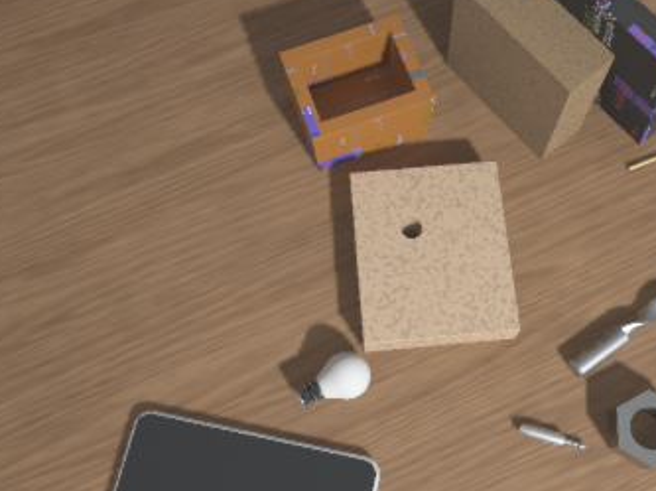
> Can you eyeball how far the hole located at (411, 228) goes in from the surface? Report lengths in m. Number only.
0.022
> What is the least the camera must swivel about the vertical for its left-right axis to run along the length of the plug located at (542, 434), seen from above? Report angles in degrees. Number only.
18
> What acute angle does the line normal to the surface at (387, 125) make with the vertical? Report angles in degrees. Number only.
89
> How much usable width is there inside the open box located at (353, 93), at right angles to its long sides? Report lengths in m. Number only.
0.047
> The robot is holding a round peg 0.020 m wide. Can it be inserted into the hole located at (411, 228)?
Nope
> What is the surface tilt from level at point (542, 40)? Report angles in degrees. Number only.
0
